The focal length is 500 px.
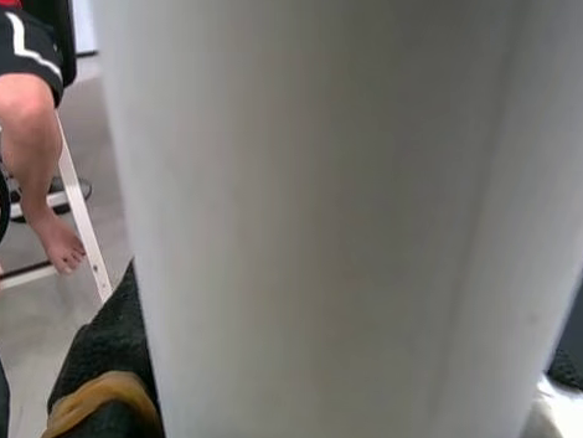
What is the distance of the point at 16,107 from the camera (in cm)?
85.7

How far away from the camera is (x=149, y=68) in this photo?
1.95 inches

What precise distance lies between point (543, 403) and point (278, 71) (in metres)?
0.058

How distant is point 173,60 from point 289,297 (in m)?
0.026

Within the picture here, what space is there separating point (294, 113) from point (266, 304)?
20 mm

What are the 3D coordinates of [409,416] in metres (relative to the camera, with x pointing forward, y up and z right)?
(0.060, -0.023, 0.014)

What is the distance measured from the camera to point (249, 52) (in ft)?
0.142

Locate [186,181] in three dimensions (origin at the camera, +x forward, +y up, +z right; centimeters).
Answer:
(5.1, 0.4, -1.1)

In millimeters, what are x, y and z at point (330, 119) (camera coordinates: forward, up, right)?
(44, 9, 3)

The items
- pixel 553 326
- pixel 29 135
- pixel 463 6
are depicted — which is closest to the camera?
pixel 463 6

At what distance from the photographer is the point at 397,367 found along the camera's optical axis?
2.22 inches

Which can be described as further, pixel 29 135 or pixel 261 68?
pixel 29 135

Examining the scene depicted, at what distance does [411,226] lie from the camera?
0.048 m

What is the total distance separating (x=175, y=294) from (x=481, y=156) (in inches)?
1.39

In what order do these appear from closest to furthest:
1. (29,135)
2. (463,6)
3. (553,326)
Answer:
(463,6)
(553,326)
(29,135)

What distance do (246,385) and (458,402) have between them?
0.081 ft

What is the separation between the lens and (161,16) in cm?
4.7

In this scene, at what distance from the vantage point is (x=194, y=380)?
6.2cm

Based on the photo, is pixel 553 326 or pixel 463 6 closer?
pixel 463 6

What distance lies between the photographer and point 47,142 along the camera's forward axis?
936 millimetres

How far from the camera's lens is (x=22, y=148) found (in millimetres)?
914

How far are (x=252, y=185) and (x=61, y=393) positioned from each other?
1.74 inches
